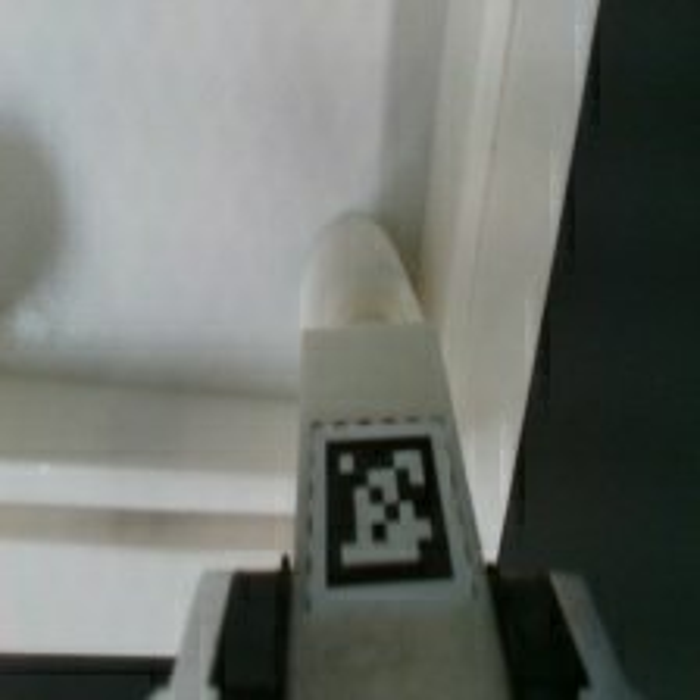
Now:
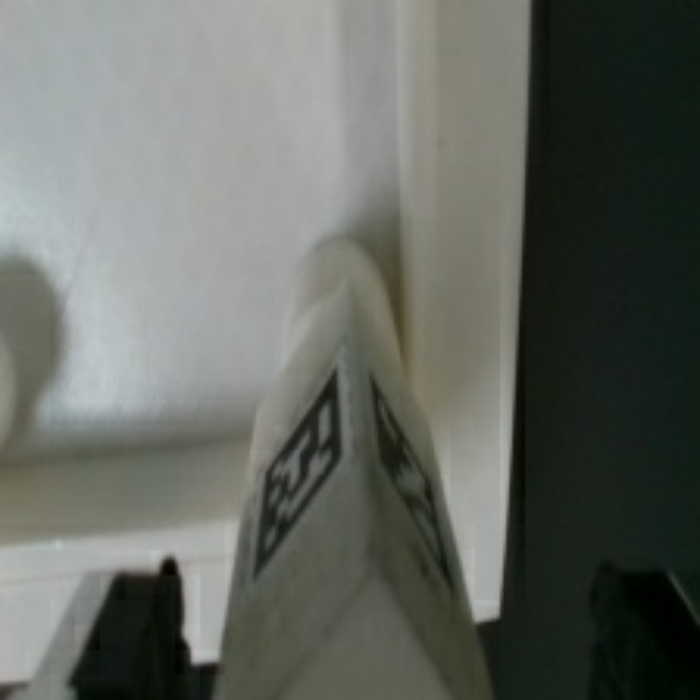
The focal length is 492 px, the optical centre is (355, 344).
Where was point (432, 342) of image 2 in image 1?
[461, 339]
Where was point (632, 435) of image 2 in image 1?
[609, 461]
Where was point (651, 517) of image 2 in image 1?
[617, 538]
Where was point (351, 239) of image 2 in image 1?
[376, 220]
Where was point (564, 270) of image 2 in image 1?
[567, 295]
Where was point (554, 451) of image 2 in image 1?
[541, 464]
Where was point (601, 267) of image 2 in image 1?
[599, 299]
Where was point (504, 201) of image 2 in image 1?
[542, 217]
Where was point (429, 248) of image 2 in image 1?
[469, 247]
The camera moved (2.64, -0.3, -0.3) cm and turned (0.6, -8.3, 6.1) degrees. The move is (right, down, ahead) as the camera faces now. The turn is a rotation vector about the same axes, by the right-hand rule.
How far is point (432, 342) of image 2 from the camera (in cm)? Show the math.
Same point in image 1: (461, 339)
Lens distortion: small
With the camera's turn undone = (461, 339) rotated by (-0.6, 8.3, -6.1) degrees = (537, 328)
Parallax in x = 537 - 432 = 105 px
Pixels from centre = 537 - 355 = 182 px
Depth = (focal length * move right - pixels from centre * move ahead) / parallax = (492 * 2.64 - 182 * (-0.3)) / 105 = (1298.88 - (-54.6)) / 105 = 1353.48 / 105 = 12.9 cm
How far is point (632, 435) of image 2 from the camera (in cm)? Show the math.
Same point in image 1: (609, 461)
Lens distortion: small, but non-square pixels can throw off triangulation
Depth by eye ~ 17.1 cm
